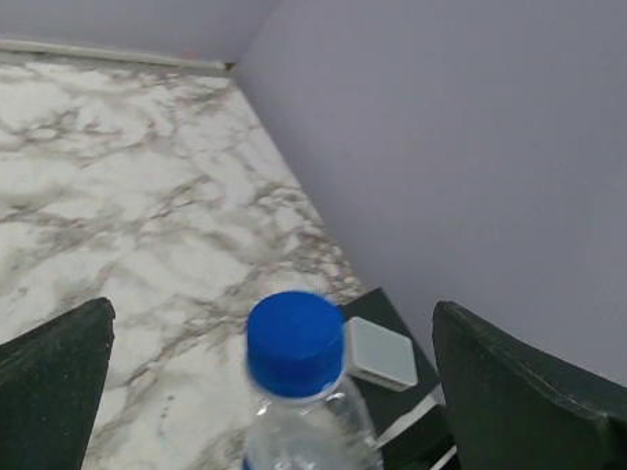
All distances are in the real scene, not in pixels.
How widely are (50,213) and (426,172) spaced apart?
488mm

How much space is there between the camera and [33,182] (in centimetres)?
54.1

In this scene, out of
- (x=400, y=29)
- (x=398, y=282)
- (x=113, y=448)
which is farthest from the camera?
(x=398, y=282)

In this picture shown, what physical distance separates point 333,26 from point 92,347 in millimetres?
769

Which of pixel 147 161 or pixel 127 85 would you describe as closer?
pixel 147 161

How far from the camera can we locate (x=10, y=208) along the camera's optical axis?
50.8cm

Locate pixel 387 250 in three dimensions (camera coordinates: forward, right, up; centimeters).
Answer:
(82.2, 11.1, -2.4)

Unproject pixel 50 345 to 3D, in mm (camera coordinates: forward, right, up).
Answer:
(109, -55, -23)

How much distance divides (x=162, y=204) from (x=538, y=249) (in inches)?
18.59

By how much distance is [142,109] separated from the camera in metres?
0.709

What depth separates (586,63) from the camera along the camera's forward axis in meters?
0.628

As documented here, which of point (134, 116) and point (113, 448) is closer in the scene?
point (113, 448)

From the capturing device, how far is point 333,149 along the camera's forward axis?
85.0 centimetres

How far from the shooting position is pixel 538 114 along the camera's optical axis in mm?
668

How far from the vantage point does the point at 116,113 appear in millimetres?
673

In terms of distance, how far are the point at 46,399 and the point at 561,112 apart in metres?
0.672

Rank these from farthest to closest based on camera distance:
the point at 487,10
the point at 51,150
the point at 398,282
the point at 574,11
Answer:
the point at 398,282
the point at 487,10
the point at 574,11
the point at 51,150

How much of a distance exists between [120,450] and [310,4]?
681 mm

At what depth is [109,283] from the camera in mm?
533

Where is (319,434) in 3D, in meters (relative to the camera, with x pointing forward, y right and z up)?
(0.204, 0.002, -0.076)

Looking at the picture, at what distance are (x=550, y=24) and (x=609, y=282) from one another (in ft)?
1.030

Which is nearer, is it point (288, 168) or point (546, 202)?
point (546, 202)

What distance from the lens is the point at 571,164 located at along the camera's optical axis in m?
0.654
